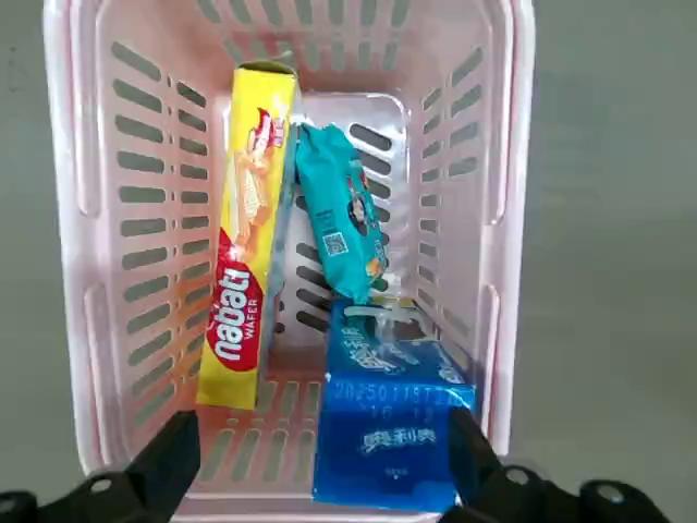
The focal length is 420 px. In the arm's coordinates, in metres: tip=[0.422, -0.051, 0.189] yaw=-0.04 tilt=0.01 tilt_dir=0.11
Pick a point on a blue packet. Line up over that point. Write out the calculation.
Blue packet: at (392, 418)
Where the gripper would land: (327, 401)
Offset right in the picture ≈ 0.025 m
Offset up in the picture ≈ -0.007 m
Picture right, in the arm's axes = (cos(yaw), sin(yaw)) = (cos(-0.04), sin(-0.04)) = (0.999, -0.040)
Picture up, in the arm's axes = (-sin(yaw), cos(yaw)) = (0.040, 0.999)
Move = offset right × picture right + offset up × picture up = 0.025 × (0.999, -0.040) + (-0.007) × (0.040, 0.999) = (0.025, -0.008) m
New position = tip + move = (0.422, -0.051) + (0.025, -0.008) = (0.447, -0.059) m
Length of the move = √(0.025² + (-0.008)²) = 0.026 m
Lined up before the move (within 0.02 m)? 0.026 ≥ 0.02, so no
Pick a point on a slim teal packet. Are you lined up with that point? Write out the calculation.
Slim teal packet: at (340, 213)
Where the gripper would land: (327, 401)
Offset right in the picture ≈ 0.004 m
Offset up in the picture ≈ 0.073 m
Picture right, in the arm's axes = (cos(yaw), sin(yaw)) = (cos(-0.04), sin(-0.04)) = (0.999, -0.040)
Picture up, in the arm's axes = (-sin(yaw), cos(yaw)) = (0.040, 0.999)
Move = offset right × picture right + offset up × picture up = 0.004 × (0.999, -0.040) + 0.073 × (0.040, 0.999) = (0.007, 0.073) m
New position = tip + move = (0.422, -0.051) + (0.007, 0.073) = (0.429, 0.022) m
Length of the move = √(0.007² + 0.073²) = 0.073 m
Lined up (within 0.02 m)? 0.073 ≥ 0.02, so no
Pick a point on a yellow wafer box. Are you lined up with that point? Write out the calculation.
Yellow wafer box: at (245, 283)
Where the gripper would land: (327, 401)
Offset right in the picture ≈ -0.049 m
Offset up in the picture ≈ 0.034 m
Picture right, in the arm's axes = (cos(yaw), sin(yaw)) = (cos(-0.04), sin(-0.04)) = (0.999, -0.040)
Picture up, in the arm's axes = (-sin(yaw), cos(yaw)) = (0.040, 0.999)
Move = offset right × picture right + offset up × picture up = -0.049 × (0.999, -0.040) + 0.034 × (0.040, 0.999) = (-0.048, 0.036) m
New position = tip + move = (0.422, -0.051) + (-0.048, 0.036) = (0.374, -0.015) m
Length of the move = √((-0.048)² + 0.036²) = 0.060 m
Lined up (within 0.02 m)? 0.060 ≥ 0.02, so no
